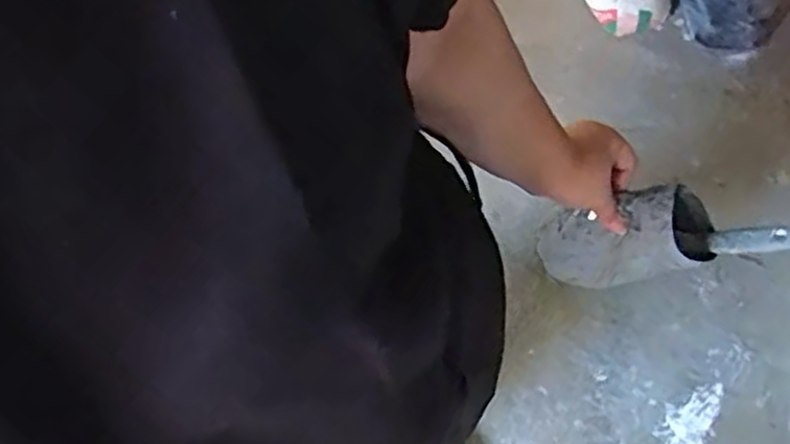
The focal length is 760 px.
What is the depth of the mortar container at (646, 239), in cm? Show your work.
Edges: (539, 259), (708, 215)
Real size ≈ 16.8 cm
Size in the image = √((708 - 539)² + (259 - 215)²) = 175 px
Distance from the camera = focal length · real size / size in the image = 760 · 16.8 / 175 = 73.0 cm
